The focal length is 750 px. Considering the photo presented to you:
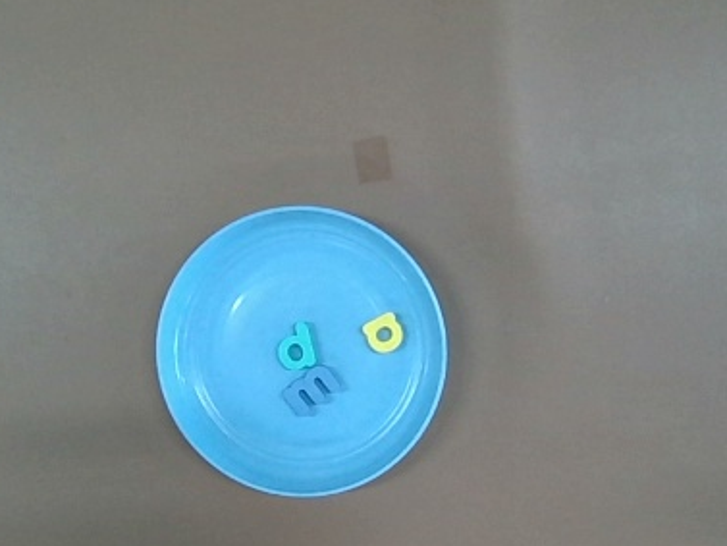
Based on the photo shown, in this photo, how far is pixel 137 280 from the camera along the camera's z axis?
0.537 metres

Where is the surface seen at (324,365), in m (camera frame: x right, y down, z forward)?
(-0.027, 0.066, 0.524)

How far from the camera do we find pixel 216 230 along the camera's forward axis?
0.535 metres

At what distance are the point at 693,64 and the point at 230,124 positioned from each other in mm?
321

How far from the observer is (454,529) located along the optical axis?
1.711ft

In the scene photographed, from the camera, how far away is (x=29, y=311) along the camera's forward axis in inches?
21.31

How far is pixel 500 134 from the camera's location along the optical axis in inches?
20.68

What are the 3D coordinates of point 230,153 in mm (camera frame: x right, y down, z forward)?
(-93, -82, 535)

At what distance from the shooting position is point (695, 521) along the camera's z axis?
20.16 inches

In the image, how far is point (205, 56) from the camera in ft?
1.762

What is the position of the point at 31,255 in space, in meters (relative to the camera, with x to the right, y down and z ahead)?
(-0.237, -0.011, 0.542)

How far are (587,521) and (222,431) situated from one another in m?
0.268

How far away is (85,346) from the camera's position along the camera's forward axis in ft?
1.768

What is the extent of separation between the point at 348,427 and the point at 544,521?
157mm

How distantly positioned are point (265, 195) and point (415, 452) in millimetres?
210

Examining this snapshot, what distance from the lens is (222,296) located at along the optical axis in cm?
52.7

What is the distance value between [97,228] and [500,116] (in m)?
0.294

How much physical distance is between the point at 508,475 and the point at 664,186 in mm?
229
